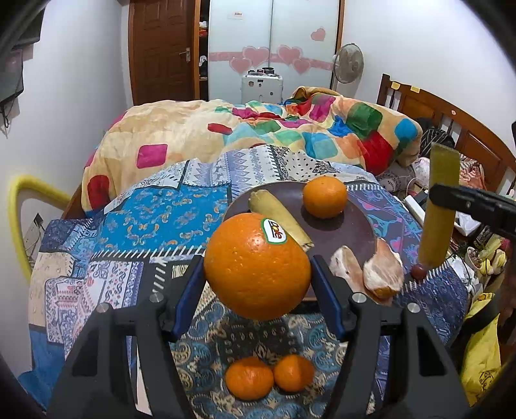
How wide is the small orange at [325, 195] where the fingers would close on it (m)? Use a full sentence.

To fit around the small orange at [325, 195], the fingers should spread 0.060 m.

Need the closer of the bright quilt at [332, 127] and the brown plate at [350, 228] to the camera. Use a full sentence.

Comparing the bright quilt at [332, 127] and the brown plate at [350, 228], the smaller distance from the camera belongs to the brown plate.

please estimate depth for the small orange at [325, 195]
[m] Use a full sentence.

The distance between the lens and the small orange at [325, 195] is 0.243 m.

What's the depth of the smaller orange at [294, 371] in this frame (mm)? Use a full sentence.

From where the picture was taken, the smaller orange at [294, 371] is about 109 mm away.

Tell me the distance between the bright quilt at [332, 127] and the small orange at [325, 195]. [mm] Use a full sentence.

In the real scene, the bright quilt at [332, 127] and the small orange at [325, 195] are separated by 648 mm, point to point.

